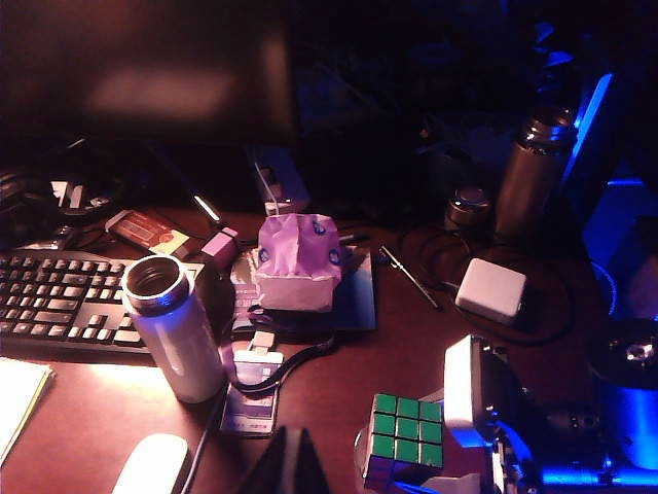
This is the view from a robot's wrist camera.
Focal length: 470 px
the spot at pixel x=401, y=116 z distance from camera (cm) = 99.4
3D dist the spot at pixel x=110, y=30 to the spot at pixel x=88, y=94 (cm) = 11.6
the spot at pixel x=334, y=41 depth (from camera) (cm) = 97.6
camera proximity the spot at pixel x=313, y=398 vs the spot at pixel x=16, y=184 = spot at pixel x=313, y=398
the spot at pixel x=110, y=30 depth value (cm) = 59.4
measured depth of the spot at pixel x=88, y=94 (cm) = 66.9
range to the spot at pixel x=450, y=417 (cm) = 31.6
the spot at pixel x=450, y=417–the spot at pixel x=401, y=116 distance (cm) = 78.6
